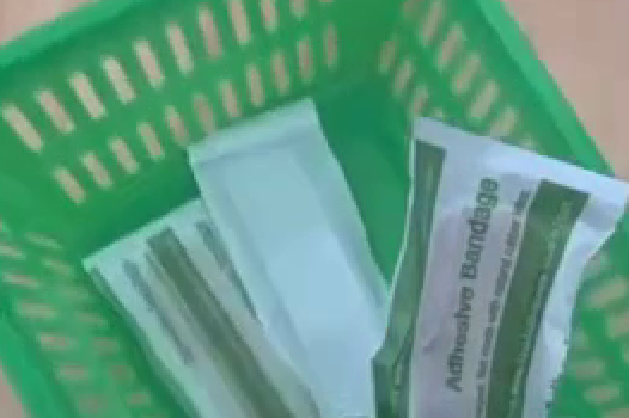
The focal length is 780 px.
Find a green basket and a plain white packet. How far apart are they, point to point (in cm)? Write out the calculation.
Green basket: at (333, 8), depth ≈ 17.3 cm
Plain white packet: at (276, 194), depth ≈ 18.8 cm
Offset in the image plane ≈ 4.2 cm
Depth offset = 18.8 - 17.3 = 1.5 cm
Total distance = sqrt(offset in the image plane^2 + depth offset^2) = sqrt(4.2^2 + 1.5^2) = 4.5 cm
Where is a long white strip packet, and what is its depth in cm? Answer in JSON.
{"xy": [515, 213], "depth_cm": 10.3}
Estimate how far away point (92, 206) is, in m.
0.184
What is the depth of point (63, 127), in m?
0.158
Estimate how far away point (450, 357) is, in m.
0.108
